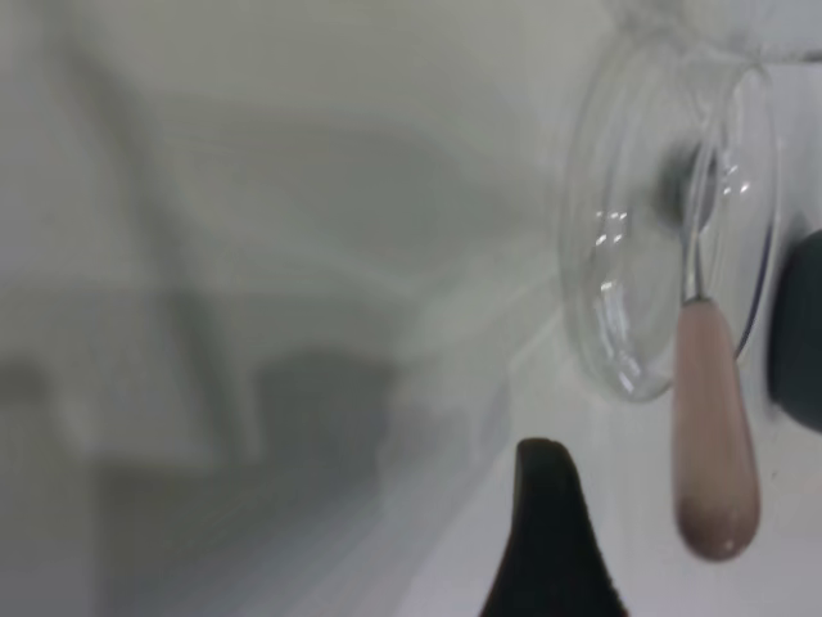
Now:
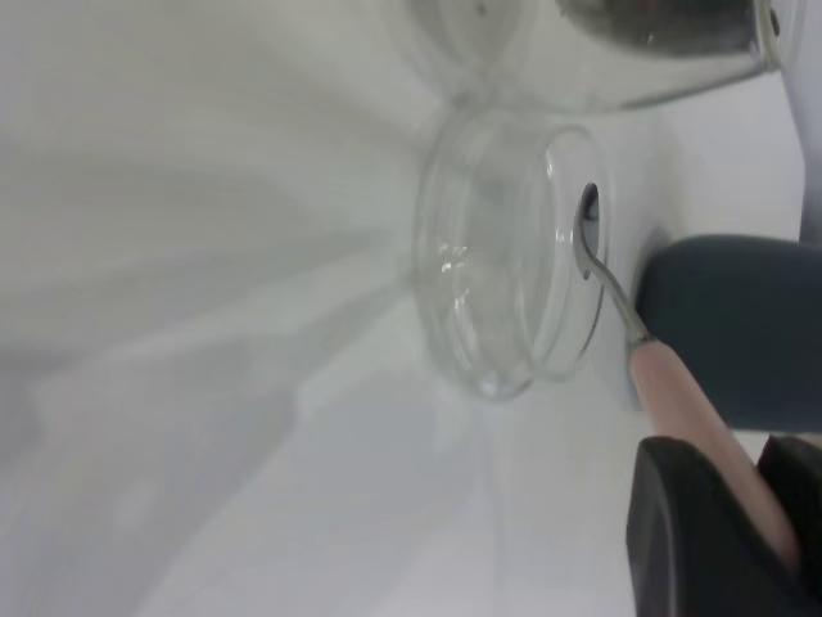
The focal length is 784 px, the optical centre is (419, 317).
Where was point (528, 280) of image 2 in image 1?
[676, 263]
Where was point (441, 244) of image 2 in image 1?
[596, 214]
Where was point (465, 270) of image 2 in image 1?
[620, 244]
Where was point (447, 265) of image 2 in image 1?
[603, 238]
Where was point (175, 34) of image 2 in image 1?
out of view
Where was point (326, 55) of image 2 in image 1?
out of view
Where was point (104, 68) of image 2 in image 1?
out of view
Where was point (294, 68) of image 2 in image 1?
out of view
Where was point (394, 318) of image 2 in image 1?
[545, 294]
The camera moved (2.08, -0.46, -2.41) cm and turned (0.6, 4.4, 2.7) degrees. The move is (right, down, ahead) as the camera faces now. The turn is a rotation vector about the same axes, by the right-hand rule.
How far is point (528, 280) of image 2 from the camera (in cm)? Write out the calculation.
In image 1: (676, 263)
Lens distortion: small
Corrected for the turn = (676, 263) rotated by (-0.6, -4.4, -2.7) degrees = (608, 262)
Disparity in x = 608 - 528 = 80 px
Pixels from centre = 608 - 419 = 189 px
Depth = (focal length * move right - pixels from centre * move ahead) / disparity = (784 * 2.08 - 189 * (-2.41)) / 80 = (1630.72 - (-455.49)) / 80 = 2086.21 / 80 = 26.1 cm
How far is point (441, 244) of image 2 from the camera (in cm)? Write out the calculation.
In image 1: (596, 214)
Lens distortion: small
Corrected for the turn = (596, 214) rotated by (-0.6, -4.4, -2.7) degrees = (529, 217)
Disparity in x = 529 - 441 = 88 px
Pixels from centre = 529 - 419 = 110 px
Depth = (focal length * move right - pixels from centre * move ahead) / disparity = (784 * 2.08 - 110 * (-2.41)) / 88 = (1630.72 - (-265.1)) / 88 = 1895.82 / 88 = 21.5 cm
